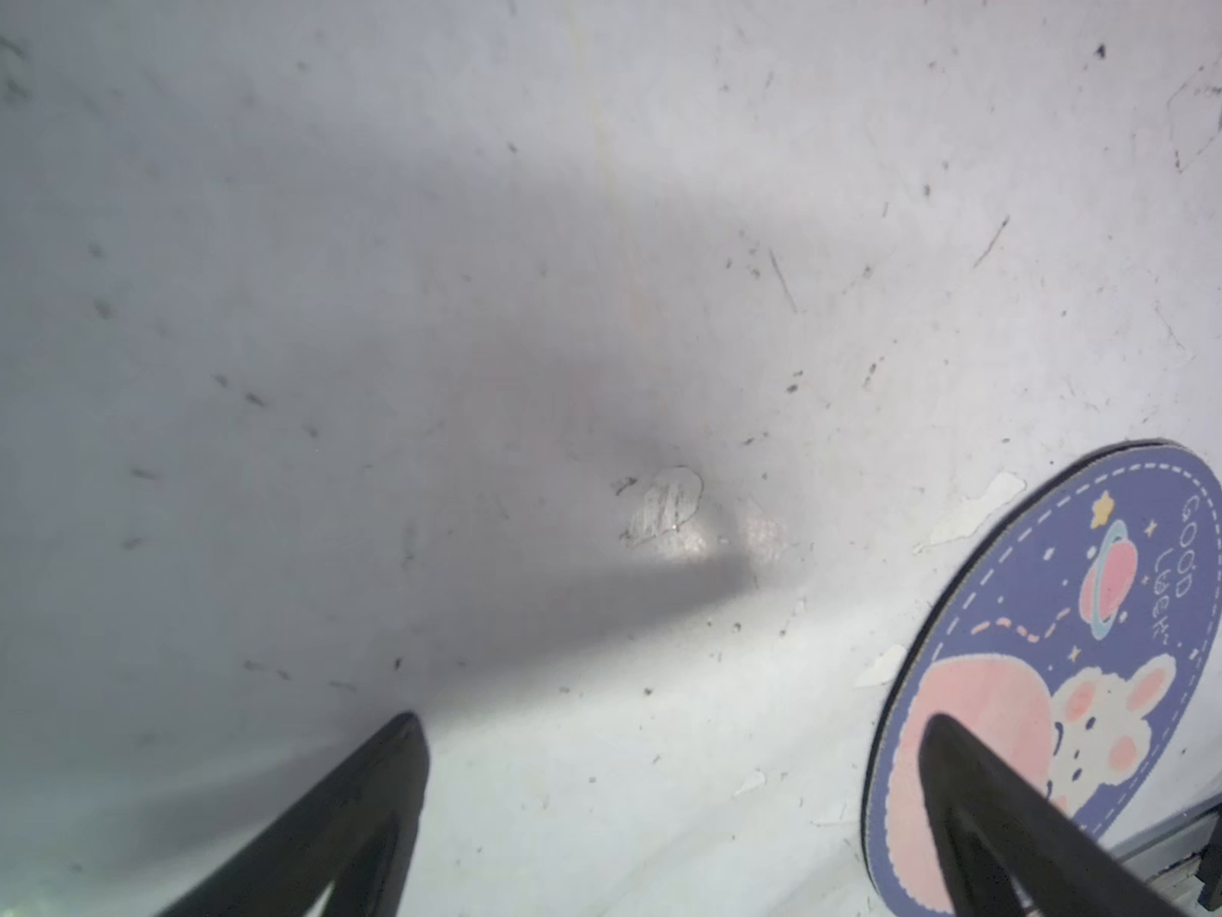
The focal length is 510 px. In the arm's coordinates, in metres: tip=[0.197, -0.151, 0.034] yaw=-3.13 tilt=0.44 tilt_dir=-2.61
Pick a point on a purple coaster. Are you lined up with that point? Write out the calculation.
Purple coaster: pixel (1061, 651)
Where the gripper would land: (653, 680)
Error right in the image: about 0.144 m
Error up in the image: about -0.032 m, ignoring height (the point only appears above the landing spot because of the viewpoint)
Image right, in the arm's axes = (cos(yaw), sin(yaw)) = (cos(-3.13), sin(-3.13)) = (-1.000, -0.012)
Image up, in the arm's axes = (-sin(yaw), cos(yaw)) = (0.012, -1.000)
Move = error right * image right + error up * image up = 0.144 * (-1.000, -0.012) + (-0.032) * (0.012, -1.000) = (-0.144, 0.030) m
New position = tip + move = (0.197, -0.151) + (-0.144, 0.030) = (0.053, -0.121) m
Length of the move = sqrt((-0.144)^2 + 0.030^2) = 0.147 m
Lined up (within 0.02 m)? 0.147 >= 0.02, so no
